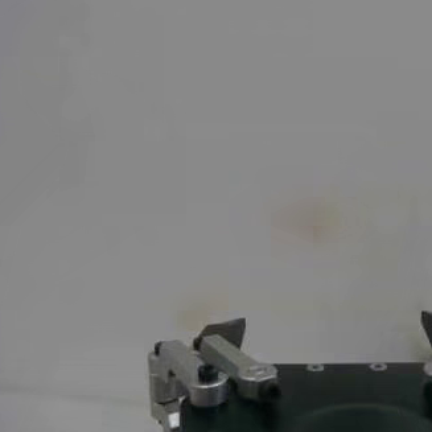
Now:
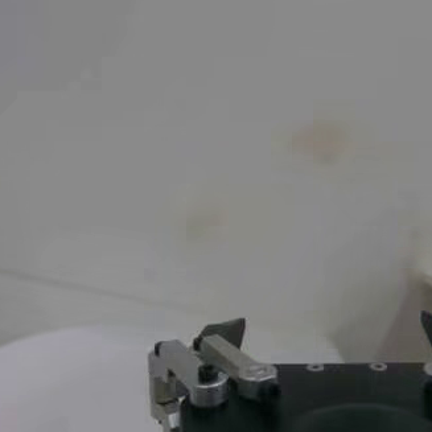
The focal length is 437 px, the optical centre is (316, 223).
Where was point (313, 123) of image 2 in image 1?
[305, 204]
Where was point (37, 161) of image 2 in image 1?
[27, 267]
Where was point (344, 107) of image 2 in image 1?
[334, 185]
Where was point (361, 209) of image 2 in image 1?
[361, 286]
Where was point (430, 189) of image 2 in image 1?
[430, 259]
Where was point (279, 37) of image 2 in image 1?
[264, 123]
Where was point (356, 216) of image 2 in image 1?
[356, 293]
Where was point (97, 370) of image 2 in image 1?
out of view
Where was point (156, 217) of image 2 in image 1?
[150, 313]
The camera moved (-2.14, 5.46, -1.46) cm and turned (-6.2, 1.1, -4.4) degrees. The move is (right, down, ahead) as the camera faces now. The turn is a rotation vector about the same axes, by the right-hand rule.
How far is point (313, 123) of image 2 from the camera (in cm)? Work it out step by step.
In image 1: (305, 204)
Lens distortion: small
Corrected for the turn = (305, 204) rotated by (6.2, -1.1, 4.4) degrees = (300, 155)
Parallax in y = 155 − 123 = 32 px
Pixels from centre = 155 − 223 = -68 px
Depth = (focal length × move down − pixels from centre × move ahead) ÷ parallax = (437 × 5.46 − (-68) × (-1.46)) ÷ 32 = (2386.02 − 99.28) ÷ 32 = 2286.74 ÷ 32 = 71.5 cm
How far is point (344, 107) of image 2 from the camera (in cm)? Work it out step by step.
In image 1: (334, 185)
Lens distortion: small
Corrected for the turn = (334, 185) rotated by (6.2, -1.1, 4.4) degrees = (331, 138)
Parallax in y = 138 − 107 = 31 px
Pixels from centre = 138 − 223 = -85 px
Depth = (focal length × move down − pixels from centre × move ahead) ÷ parallax = (437 × 5.46 − (-85) × (-1.46)) ÷ 31 = (2386.02 − 124.1) ÷ 31 = 2261.92 ÷ 31 = 73.0 cm
